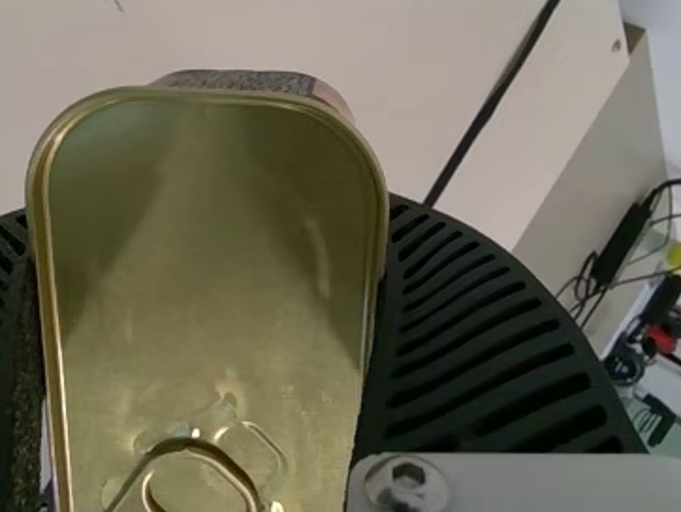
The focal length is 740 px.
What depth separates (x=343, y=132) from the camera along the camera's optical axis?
10.6cm

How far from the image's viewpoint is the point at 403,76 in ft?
1.76

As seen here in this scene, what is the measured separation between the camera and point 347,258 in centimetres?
11.3

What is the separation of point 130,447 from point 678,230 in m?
1.59

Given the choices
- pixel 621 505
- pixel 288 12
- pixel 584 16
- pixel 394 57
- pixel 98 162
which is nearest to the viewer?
pixel 621 505

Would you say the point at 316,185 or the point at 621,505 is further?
the point at 316,185

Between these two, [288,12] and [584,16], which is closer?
[288,12]

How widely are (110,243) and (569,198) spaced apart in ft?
3.20

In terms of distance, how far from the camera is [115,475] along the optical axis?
0.12m

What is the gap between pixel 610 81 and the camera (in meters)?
0.90

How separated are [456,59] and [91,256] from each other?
1.691 ft

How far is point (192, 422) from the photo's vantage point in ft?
0.40

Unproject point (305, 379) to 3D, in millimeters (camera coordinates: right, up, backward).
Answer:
(-6, -20, -119)

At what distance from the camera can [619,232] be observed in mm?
1386

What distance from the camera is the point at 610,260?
1.40 m

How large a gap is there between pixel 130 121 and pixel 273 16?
0.32 metres

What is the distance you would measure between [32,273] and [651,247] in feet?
5.12

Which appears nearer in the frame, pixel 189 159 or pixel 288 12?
pixel 189 159

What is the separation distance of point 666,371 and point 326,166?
8.631ft

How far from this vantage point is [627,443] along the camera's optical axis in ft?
0.27

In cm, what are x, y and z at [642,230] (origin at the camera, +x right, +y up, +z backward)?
(54.3, 4.9, -138.7)

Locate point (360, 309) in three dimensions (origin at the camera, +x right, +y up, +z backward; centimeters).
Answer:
(0.3, -0.8, -11.6)

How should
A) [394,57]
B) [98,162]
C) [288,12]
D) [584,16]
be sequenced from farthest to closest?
[584,16] > [394,57] > [288,12] > [98,162]
